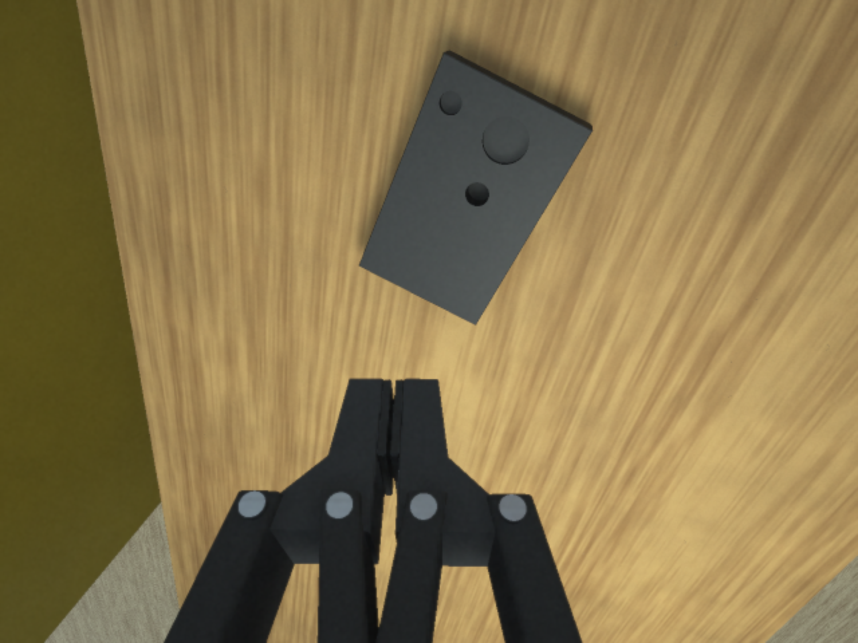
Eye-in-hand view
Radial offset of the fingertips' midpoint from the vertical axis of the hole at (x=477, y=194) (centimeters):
0.8cm
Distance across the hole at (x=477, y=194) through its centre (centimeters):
1.2cm
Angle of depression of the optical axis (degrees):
56°
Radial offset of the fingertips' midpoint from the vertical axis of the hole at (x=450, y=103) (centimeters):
4.4cm
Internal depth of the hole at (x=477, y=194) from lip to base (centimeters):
0.9cm
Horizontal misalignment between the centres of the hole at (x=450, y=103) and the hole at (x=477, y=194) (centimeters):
4.4cm
